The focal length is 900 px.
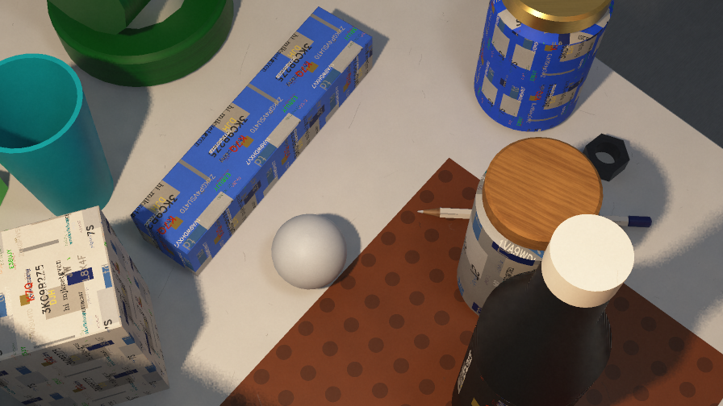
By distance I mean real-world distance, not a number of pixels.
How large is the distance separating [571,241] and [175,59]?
14.36 inches

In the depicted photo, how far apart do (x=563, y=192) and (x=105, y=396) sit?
0.918ft

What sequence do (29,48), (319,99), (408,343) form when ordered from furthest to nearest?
(29,48), (319,99), (408,343)

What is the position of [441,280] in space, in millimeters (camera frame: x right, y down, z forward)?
(50, 49, 562)

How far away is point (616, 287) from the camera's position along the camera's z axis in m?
0.315

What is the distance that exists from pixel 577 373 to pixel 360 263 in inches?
8.32

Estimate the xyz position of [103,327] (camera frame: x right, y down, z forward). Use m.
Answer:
(-0.122, 0.059, 0.426)

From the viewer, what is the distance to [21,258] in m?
0.441

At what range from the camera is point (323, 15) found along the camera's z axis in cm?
60.7

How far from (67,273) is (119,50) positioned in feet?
0.692

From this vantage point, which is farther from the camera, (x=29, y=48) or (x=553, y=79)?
(x=29, y=48)

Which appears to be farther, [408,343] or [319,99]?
[319,99]

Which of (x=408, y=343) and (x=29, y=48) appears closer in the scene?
(x=408, y=343)

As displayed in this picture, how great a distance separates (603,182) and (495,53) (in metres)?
0.118

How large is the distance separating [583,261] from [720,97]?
4.406 ft

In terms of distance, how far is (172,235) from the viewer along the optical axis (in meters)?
0.535

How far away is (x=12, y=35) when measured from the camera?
0.647 metres

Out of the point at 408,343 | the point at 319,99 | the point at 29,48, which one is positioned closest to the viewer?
the point at 408,343

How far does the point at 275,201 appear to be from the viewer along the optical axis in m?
0.587

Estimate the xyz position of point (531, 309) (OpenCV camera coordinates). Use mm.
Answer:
(68, 43, 359)

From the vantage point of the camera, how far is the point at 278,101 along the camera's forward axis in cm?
57.6

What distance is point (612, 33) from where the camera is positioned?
1.594 m

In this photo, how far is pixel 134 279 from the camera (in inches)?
20.02
